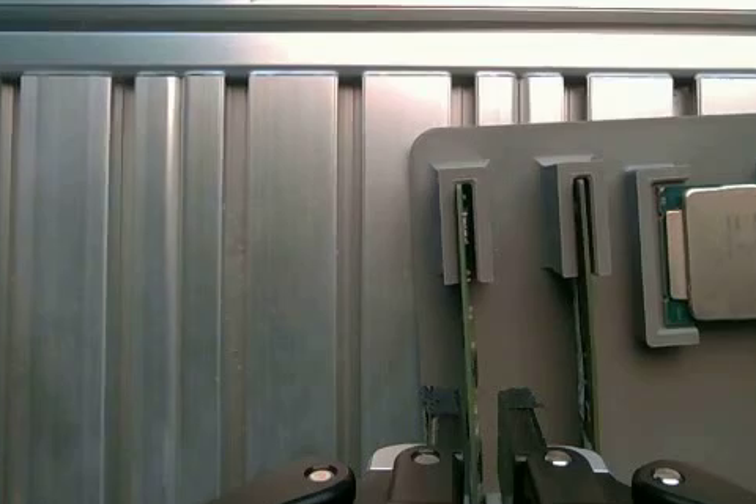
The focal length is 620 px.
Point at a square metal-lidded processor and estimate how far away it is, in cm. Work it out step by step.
Pixel: (744, 241)
Edges: (740, 186), (747, 318)
Size in the image = sqrt((747 - 740)**2 + (318 - 186)**2) = 132 px
True size ~ 4.2 cm
Depth = focal length * true size / size in the image = 620 * 4.2 / 132 = 19.7 cm
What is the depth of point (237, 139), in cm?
21.9
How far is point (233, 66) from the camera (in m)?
0.22
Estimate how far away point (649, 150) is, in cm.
21.4
